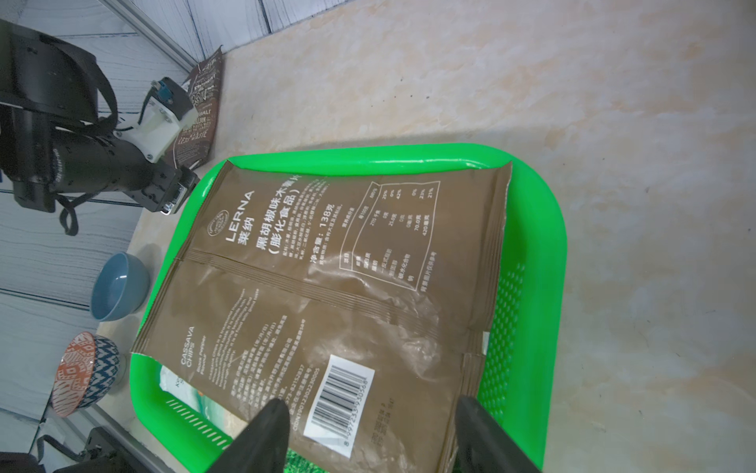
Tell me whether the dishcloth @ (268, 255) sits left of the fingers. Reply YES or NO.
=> Not in this picture
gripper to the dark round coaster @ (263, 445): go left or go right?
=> No dark round coaster in view
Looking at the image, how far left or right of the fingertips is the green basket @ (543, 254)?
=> Right 9.3 cm
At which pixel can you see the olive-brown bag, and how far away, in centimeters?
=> (327, 279), 18.8 cm
